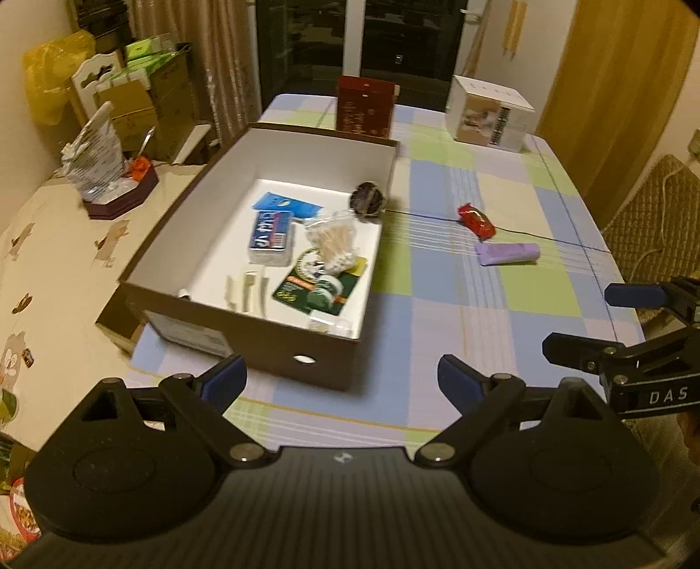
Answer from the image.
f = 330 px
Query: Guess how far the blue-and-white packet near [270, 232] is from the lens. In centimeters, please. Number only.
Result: 43.8
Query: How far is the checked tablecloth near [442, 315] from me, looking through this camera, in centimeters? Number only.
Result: 40.8
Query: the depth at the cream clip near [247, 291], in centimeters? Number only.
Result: 39.2
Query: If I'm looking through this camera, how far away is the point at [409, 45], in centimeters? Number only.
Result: 171.6
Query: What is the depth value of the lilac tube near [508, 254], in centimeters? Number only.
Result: 46.4
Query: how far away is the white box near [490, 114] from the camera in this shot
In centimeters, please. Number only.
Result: 62.8
